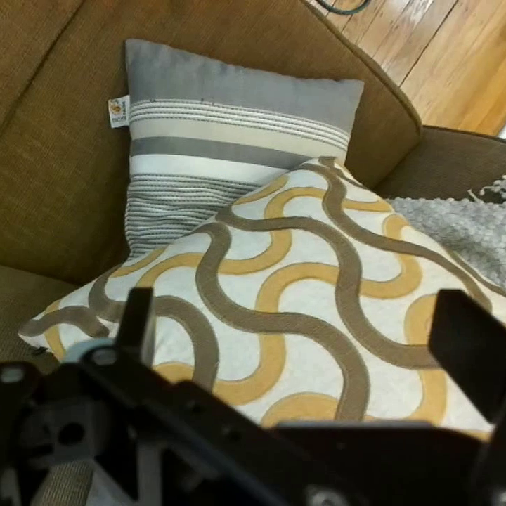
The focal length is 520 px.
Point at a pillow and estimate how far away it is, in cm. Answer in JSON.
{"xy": [232, 121], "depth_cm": 68.5}
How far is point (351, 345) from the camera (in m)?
0.44
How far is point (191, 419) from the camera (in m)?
0.09
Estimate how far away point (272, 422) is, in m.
0.41
